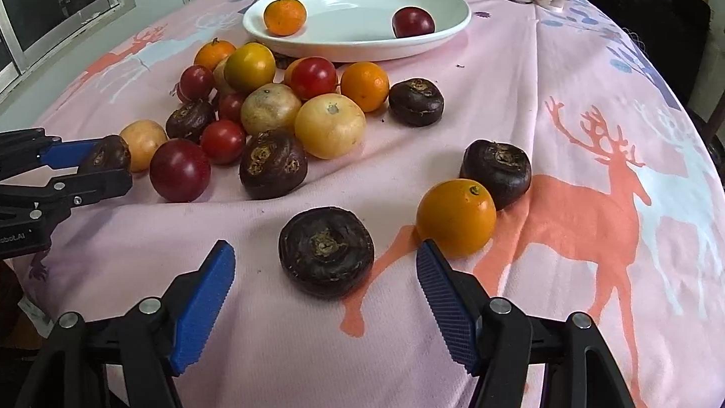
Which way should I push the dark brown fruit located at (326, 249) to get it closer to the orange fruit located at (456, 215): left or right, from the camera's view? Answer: right
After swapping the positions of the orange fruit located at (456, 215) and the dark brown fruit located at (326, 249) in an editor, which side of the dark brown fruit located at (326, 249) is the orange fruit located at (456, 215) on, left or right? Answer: left
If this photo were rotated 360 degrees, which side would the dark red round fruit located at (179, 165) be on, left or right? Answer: left
